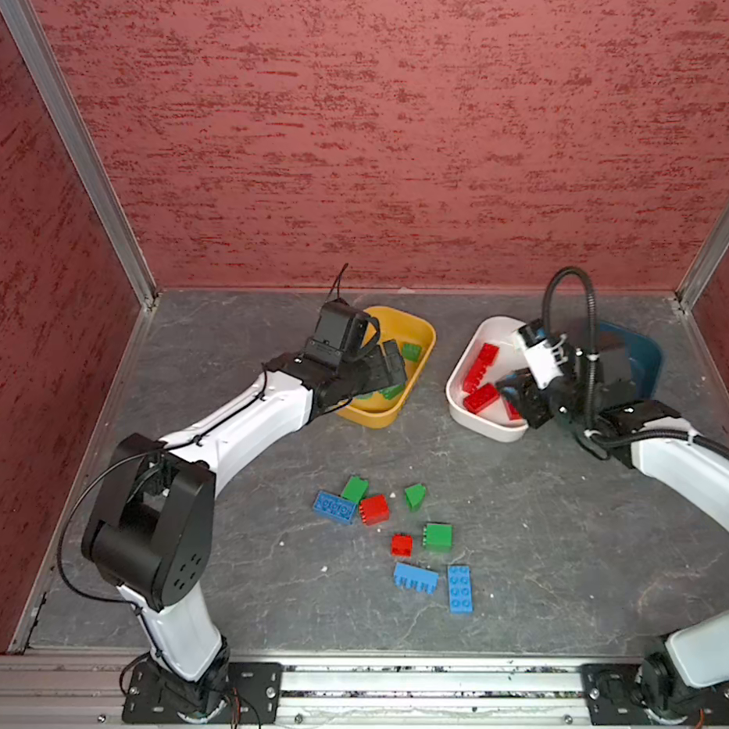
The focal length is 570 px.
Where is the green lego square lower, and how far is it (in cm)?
(437, 537), 87.7 cm
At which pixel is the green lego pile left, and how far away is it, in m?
(354, 487), 0.922 m
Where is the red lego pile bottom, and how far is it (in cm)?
(375, 510), 91.8 cm
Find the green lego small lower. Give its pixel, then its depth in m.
(415, 496), 0.916 m
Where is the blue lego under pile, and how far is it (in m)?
(340, 511), 0.910 m
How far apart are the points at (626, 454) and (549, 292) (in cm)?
22.0
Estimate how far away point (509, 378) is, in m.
0.90
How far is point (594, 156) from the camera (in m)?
1.00
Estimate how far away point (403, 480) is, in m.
0.96
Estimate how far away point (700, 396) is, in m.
1.07
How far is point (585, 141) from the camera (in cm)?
98.3
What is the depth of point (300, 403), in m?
0.63
